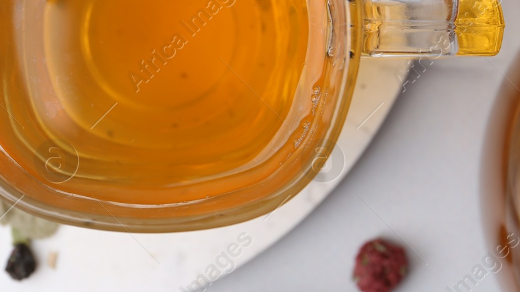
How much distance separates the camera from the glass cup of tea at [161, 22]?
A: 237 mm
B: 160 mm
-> A
